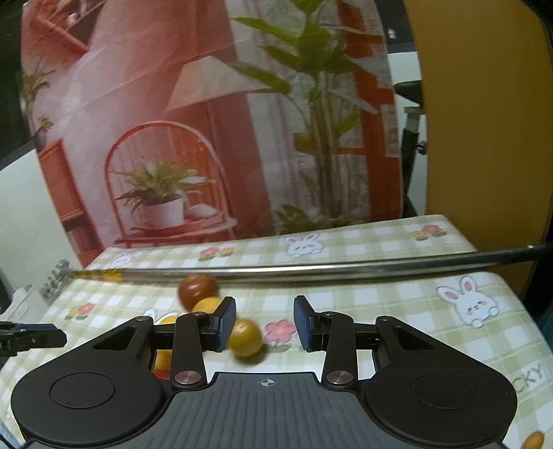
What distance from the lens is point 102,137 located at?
64.3cm

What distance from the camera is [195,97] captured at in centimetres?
58.6

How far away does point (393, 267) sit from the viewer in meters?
0.346

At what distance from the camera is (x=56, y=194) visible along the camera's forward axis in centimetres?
74.5

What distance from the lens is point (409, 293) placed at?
32.0 centimetres

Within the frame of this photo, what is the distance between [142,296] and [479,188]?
2.241ft

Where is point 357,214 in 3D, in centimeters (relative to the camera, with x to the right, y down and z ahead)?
(25.6, -7.8, 70.4)

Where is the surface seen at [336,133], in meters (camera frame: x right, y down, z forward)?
(0.180, -0.278, 0.609)

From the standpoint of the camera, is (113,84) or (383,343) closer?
(383,343)

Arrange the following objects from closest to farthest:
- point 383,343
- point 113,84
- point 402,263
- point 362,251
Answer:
1. point 383,343
2. point 402,263
3. point 362,251
4. point 113,84

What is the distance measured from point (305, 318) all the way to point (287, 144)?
1.988 feet

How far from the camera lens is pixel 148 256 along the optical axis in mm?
589

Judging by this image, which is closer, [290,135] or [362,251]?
[362,251]

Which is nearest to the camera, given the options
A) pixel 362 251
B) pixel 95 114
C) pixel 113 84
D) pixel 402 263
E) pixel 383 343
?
pixel 383 343

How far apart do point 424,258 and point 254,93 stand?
21.11 inches

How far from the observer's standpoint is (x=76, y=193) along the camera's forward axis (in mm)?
740

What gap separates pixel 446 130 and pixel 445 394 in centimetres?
53.8

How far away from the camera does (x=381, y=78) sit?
52.0 centimetres

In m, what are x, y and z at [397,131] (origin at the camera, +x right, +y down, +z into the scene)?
(0.347, -0.295, 0.583)

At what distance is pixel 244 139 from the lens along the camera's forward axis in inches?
25.26

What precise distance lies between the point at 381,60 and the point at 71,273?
3.287 ft

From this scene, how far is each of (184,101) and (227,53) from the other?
0.565 ft
